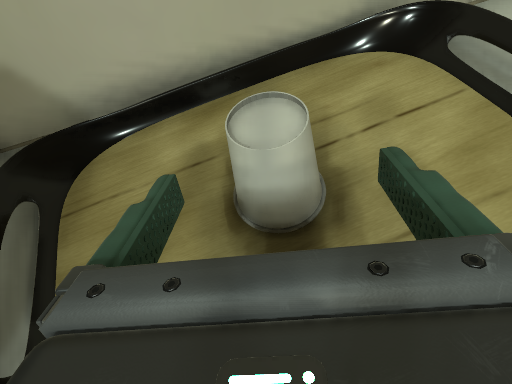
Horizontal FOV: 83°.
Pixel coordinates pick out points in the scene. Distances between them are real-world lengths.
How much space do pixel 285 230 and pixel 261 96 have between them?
92mm

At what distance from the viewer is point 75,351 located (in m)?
0.061

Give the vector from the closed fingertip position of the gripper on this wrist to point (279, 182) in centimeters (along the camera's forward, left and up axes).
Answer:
(0.8, -0.3, -0.3)

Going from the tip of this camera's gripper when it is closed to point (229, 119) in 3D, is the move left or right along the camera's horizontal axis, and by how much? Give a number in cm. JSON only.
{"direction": "left", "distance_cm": 2.7}

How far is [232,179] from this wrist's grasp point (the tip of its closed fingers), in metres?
0.085

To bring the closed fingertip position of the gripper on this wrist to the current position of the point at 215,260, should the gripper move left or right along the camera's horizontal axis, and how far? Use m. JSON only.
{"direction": "left", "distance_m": 0.022}

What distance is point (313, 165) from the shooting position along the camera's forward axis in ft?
0.602

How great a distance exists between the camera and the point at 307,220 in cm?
20.7

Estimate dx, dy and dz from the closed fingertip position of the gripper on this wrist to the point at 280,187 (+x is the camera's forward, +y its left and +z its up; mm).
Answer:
(12, -4, -6)

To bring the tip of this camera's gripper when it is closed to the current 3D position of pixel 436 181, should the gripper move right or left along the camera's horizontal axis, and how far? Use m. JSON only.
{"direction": "right", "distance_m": 0.061}

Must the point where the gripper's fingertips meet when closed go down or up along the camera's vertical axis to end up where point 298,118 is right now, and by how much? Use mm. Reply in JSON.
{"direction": "up", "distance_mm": 34}

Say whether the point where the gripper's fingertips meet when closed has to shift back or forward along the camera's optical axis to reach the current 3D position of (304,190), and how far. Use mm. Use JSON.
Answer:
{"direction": "forward", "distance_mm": 23}

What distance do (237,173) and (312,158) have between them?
4.7 cm

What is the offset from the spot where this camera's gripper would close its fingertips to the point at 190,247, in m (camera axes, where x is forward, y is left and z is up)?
(0.050, 0.059, -0.049)

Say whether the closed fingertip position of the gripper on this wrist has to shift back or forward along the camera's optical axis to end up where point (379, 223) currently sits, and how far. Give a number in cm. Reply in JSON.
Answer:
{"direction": "forward", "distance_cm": 3.7}

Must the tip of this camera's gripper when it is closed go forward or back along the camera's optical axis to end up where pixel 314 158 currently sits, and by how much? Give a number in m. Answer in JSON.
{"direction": "forward", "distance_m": 0.020}

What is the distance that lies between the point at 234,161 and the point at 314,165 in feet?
0.168

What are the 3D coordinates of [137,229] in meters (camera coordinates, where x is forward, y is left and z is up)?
(0.121, 0.049, -0.016)

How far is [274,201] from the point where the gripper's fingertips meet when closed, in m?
0.026

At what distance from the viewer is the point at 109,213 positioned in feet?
0.798
